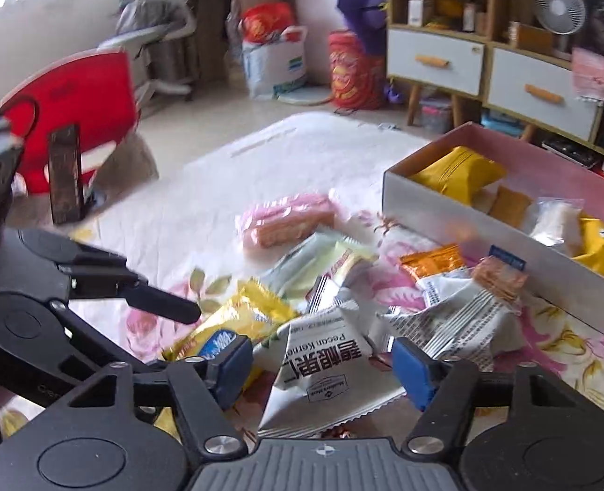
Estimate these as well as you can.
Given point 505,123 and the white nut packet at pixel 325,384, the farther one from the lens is point 505,123.
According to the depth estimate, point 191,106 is 180.3 cm from the camera.
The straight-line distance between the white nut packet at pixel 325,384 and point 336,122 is 45.1 cm.
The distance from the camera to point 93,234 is 35.6 cm.
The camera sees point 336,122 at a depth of 51.6 cm.
